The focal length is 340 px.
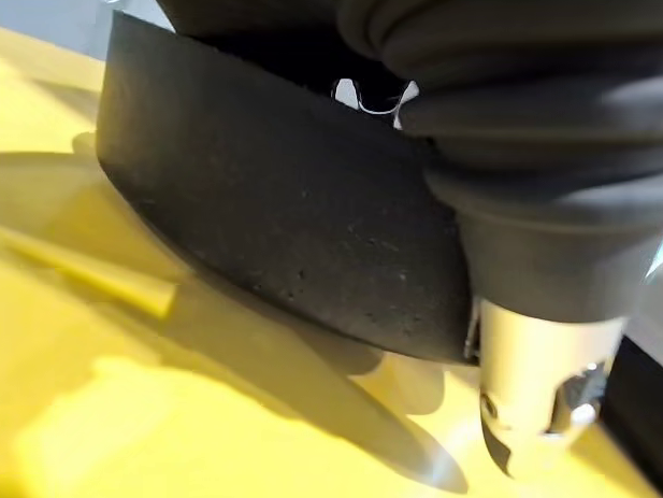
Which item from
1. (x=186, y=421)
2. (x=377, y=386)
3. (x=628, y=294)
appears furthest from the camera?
(x=377, y=386)

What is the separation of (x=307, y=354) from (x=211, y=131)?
0.08m

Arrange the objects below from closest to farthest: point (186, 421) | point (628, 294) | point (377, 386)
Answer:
point (628, 294) < point (186, 421) < point (377, 386)

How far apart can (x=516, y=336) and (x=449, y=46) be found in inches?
2.22

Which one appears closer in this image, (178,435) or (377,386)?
(178,435)

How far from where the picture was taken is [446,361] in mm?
100

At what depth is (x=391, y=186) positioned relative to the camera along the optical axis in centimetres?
8.9

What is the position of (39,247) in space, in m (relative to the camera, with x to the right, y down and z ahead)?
(-0.093, 0.000, 0.109)

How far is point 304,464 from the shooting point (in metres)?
0.09

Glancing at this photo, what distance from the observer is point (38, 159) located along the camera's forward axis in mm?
157

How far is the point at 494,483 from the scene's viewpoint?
11.5cm

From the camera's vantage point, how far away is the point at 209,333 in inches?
4.33

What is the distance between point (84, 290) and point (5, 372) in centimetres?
3.4

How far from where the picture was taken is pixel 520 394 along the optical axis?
75mm

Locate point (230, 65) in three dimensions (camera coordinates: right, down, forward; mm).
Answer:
(-27, -49, 94)

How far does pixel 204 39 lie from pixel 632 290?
12.8 cm

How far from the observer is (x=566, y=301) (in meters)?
0.06

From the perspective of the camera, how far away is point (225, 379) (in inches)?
3.84

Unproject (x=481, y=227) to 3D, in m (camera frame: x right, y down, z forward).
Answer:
(0.029, -0.004, 0.065)

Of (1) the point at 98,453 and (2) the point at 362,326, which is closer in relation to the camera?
(1) the point at 98,453

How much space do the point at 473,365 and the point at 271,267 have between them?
69mm

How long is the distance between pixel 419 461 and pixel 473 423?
0.04 metres

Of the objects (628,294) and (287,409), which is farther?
(287,409)
